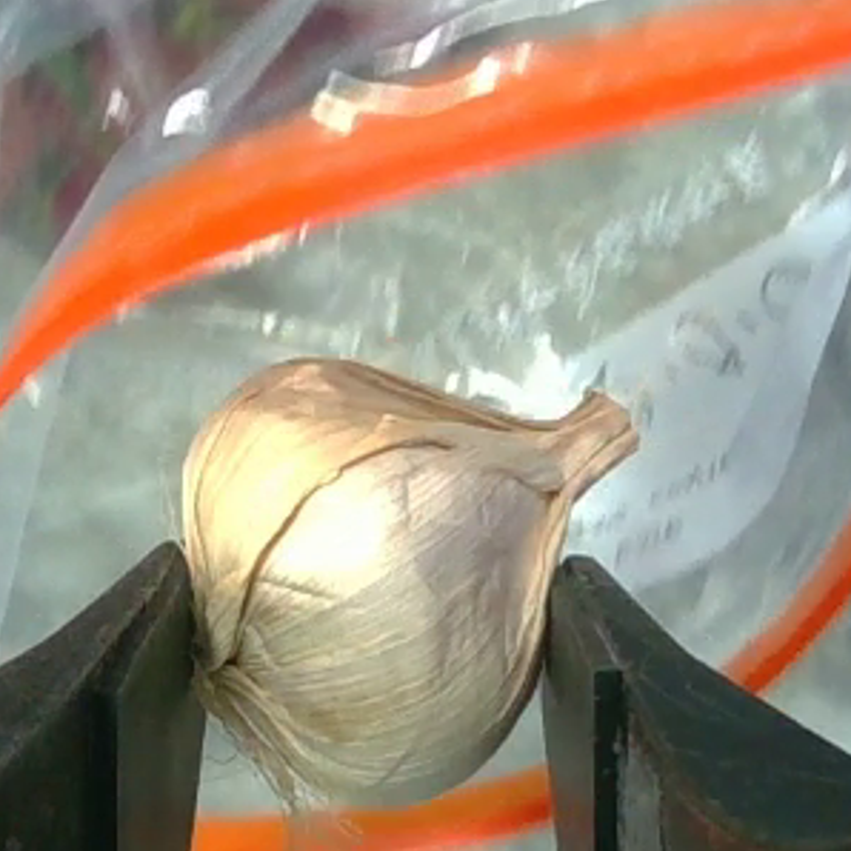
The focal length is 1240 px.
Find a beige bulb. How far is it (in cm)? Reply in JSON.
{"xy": [378, 498], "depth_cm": 12.7}
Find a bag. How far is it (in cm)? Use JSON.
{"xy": [715, 189], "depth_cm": 20.8}
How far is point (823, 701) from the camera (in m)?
0.212
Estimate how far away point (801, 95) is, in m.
0.202
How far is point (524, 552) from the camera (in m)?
0.133
